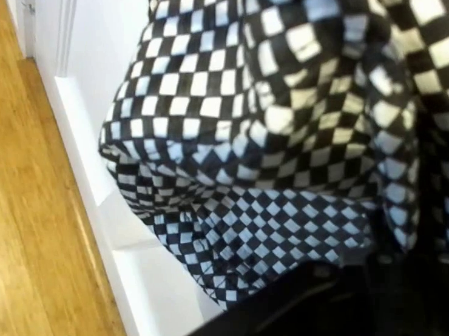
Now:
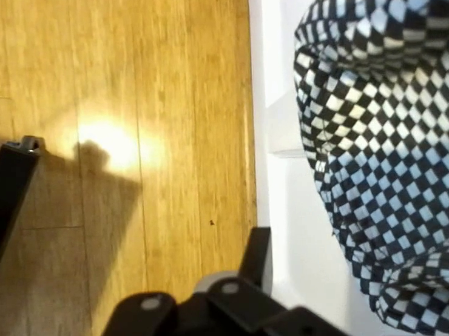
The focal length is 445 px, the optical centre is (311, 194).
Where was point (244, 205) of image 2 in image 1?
[103, 308]
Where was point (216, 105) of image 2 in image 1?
[42, 215]
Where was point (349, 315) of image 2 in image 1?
out of view
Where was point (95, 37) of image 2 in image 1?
out of view
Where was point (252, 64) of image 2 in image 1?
[72, 165]
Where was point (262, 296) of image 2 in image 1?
on the gripper
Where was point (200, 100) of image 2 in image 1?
[22, 215]
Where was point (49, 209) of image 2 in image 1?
out of view
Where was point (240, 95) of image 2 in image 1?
[67, 198]
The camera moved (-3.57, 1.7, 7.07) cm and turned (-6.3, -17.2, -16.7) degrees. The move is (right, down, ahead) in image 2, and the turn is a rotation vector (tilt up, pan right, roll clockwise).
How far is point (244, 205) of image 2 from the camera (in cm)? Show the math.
Same point in image 1: (103, 308)
Lens distortion: small
With the camera's turn undone = (103, 308) rotated by (6.3, 17.2, 16.7) degrees = (236, 210)
Parallax in x = 236 − 244 = -8 px, too small to triangulate
Depth ≈ 124.4 cm
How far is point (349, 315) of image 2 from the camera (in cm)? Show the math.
Same point in image 1: out of view, so can't triangulate
Depth ≈ 56.2 cm
